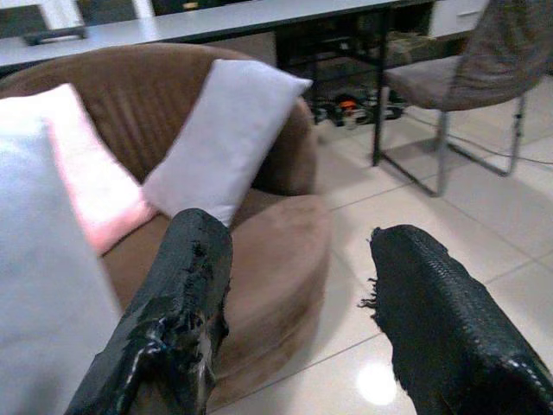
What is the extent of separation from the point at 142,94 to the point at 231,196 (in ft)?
1.379

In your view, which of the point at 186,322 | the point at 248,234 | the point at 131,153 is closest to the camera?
the point at 186,322

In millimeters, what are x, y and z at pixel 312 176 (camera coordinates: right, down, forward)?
(90, -68, 885)

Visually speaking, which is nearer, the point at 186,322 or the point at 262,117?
the point at 186,322

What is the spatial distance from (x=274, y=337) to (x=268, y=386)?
10.31 inches

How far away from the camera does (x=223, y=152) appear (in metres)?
0.737

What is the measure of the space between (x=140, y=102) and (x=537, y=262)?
4.155ft

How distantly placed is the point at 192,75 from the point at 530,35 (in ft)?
3.279

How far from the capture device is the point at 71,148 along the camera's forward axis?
759 mm

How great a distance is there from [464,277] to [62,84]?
103.5 centimetres

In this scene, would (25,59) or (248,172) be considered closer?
(248,172)

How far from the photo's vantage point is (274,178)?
35.76 inches

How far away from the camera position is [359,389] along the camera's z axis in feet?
2.775

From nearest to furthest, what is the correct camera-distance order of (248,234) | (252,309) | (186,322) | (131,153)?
(186,322), (252,309), (248,234), (131,153)

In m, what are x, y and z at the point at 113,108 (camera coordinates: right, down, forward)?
(-0.420, -0.247, 0.909)

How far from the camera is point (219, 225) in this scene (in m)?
0.092

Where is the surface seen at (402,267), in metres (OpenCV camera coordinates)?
(0.030, 0.015, 0.083)

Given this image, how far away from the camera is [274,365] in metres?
0.769

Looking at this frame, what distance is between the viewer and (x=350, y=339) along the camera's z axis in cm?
95.3

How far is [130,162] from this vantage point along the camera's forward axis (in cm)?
93.8

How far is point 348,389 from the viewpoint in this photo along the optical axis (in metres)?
0.848

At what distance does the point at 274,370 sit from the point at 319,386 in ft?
0.503

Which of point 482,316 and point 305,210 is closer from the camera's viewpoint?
point 482,316
